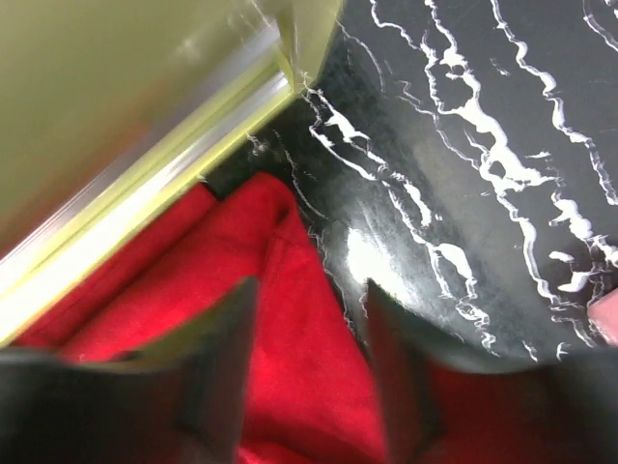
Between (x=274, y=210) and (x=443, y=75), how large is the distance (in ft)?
0.374

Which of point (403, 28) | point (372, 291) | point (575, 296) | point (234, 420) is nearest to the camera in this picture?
point (234, 420)

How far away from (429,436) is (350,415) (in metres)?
0.187

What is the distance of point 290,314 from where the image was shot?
8.72 inches

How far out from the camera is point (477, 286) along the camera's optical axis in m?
0.228

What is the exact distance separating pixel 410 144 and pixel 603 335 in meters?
0.177

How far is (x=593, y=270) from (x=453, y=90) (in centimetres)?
14.1

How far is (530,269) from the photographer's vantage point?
0.743 feet

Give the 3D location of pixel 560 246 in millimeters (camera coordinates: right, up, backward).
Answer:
(148, -6, -224)

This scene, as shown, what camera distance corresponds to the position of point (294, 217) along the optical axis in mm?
208

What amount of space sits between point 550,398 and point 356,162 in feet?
0.575

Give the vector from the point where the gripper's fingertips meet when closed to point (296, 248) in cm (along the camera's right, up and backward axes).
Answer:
(-0.7, 1.2, -6.3)

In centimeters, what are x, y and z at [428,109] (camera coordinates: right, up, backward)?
(6.2, 6.7, -20.1)

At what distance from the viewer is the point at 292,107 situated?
0.197 m

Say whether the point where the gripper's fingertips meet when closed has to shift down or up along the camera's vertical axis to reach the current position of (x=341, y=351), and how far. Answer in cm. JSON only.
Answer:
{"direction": "down", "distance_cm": 5.1}

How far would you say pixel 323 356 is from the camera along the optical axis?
0.230 m

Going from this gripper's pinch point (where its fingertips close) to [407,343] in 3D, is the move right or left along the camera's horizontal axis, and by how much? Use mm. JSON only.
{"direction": "right", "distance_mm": 23}

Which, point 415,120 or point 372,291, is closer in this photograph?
point 372,291

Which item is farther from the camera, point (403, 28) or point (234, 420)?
point (403, 28)

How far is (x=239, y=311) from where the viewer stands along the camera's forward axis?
0.123 meters

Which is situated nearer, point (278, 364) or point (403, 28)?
point (403, 28)

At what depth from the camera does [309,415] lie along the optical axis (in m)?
0.237

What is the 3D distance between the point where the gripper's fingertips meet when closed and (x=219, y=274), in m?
0.076

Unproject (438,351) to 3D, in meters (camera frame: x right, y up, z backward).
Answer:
(0.025, -0.023, -0.076)

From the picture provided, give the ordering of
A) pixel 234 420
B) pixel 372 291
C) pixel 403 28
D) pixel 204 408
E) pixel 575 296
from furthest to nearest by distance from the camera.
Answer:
pixel 575 296 → pixel 403 28 → pixel 372 291 → pixel 234 420 → pixel 204 408

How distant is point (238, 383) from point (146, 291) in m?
0.112

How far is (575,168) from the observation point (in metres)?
0.213
